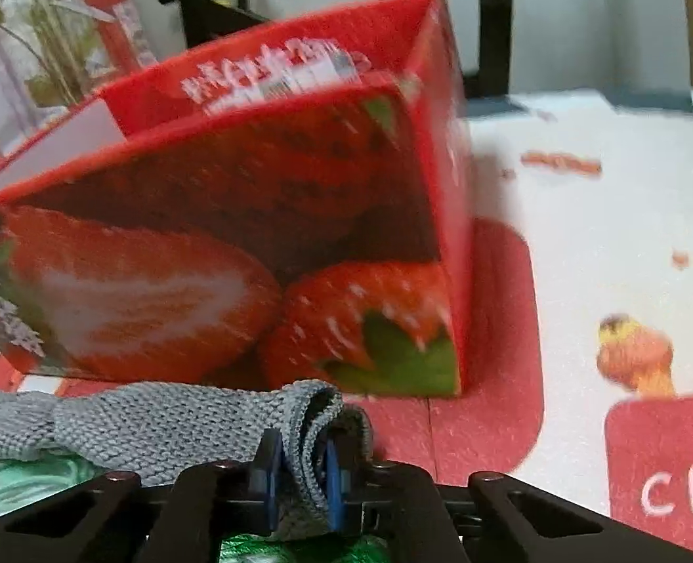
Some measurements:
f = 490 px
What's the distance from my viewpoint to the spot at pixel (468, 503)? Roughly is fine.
Approx. 0.08 metres.
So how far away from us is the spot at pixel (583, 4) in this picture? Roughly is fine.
Approx. 0.89 metres.
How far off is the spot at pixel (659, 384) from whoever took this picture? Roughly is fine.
Approx. 0.16 metres.
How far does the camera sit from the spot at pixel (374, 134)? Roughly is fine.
Approx. 0.12 metres.
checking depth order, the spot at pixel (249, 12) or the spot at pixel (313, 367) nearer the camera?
The spot at pixel (313, 367).
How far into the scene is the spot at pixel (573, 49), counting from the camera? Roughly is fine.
Approx. 0.97 metres.
